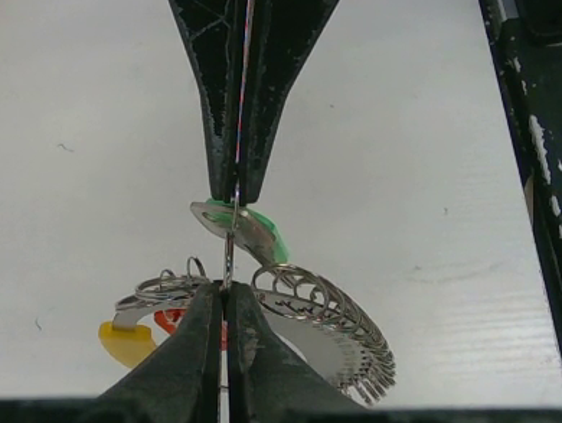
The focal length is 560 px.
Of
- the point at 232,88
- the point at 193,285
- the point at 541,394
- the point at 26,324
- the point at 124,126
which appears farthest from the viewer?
the point at 124,126

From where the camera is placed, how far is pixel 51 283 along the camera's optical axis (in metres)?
0.365

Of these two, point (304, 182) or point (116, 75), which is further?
point (116, 75)

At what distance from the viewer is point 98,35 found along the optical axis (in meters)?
0.457

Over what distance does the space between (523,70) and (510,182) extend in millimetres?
80

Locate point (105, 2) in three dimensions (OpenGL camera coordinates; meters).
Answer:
(-0.151, 0.179, -0.474)

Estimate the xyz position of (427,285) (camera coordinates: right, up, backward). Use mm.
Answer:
(82, -42, -324)

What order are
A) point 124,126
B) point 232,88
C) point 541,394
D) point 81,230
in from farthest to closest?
point 124,126, point 81,230, point 541,394, point 232,88

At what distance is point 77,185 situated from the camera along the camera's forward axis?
0.395 m

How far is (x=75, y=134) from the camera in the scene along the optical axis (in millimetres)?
416

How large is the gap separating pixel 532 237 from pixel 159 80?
0.911ft

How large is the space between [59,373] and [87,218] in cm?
10.6

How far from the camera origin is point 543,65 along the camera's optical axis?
369mm

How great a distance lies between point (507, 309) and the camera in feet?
1.021

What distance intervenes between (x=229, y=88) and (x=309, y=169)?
0.837 feet

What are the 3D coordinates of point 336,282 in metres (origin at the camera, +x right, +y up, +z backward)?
(0.032, -0.041, -0.333)

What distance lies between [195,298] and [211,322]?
18 millimetres

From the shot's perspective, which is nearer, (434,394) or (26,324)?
(434,394)

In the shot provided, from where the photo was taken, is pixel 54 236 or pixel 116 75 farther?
pixel 116 75

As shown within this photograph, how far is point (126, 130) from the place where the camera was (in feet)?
1.343

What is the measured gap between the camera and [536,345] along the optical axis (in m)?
0.301

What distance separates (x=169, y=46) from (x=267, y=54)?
35.5cm

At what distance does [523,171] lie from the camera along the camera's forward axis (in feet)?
1.133
